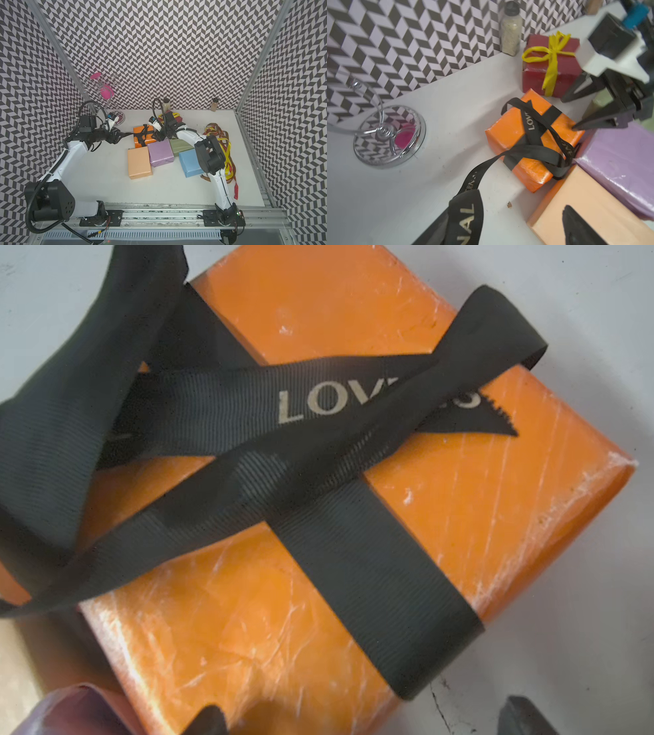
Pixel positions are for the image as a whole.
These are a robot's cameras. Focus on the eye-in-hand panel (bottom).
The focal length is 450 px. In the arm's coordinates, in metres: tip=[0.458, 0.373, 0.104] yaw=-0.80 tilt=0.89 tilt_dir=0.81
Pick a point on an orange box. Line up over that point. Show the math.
Orange box: pixel (273, 632)
Where the gripper would land: (325, 720)
Offset right in the image: about -0.012 m
Offset up in the image: about 0.018 m
Image right, in the arm's axes = (cos(yaw), sin(yaw)) = (cos(-0.80), sin(-0.80)) = (0.697, -0.717)
Image up, in the arm's axes = (-sin(yaw), cos(yaw)) = (0.717, 0.697)
Move = offset right * image right + offset up * image up = -0.012 * (0.697, -0.717) + 0.018 * (0.717, 0.697) = (0.005, 0.021) m
Target = tip + move = (0.458, 0.373) + (0.005, 0.021) = (0.463, 0.394) m
Length of the move = sqrt(0.005^2 + 0.021^2) = 0.022 m
Lined up before moving (within 0.02 m)? 0.022 >= 0.02, so no
